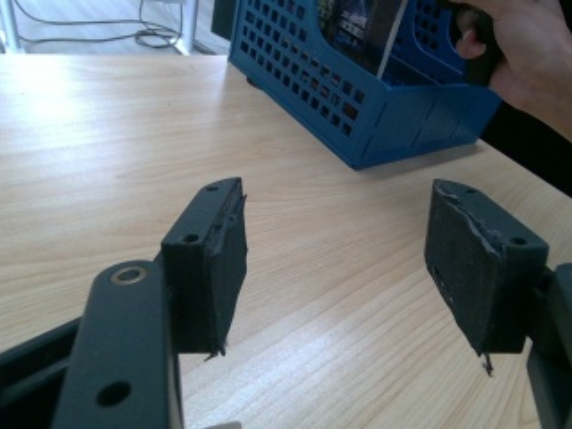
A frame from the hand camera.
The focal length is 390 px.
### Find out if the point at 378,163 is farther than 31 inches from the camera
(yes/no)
no

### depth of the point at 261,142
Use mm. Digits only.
383

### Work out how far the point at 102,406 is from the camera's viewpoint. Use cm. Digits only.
5.1

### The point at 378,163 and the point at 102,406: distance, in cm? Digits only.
38.0

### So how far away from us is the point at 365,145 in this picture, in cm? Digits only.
36.8

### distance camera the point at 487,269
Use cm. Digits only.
7.6

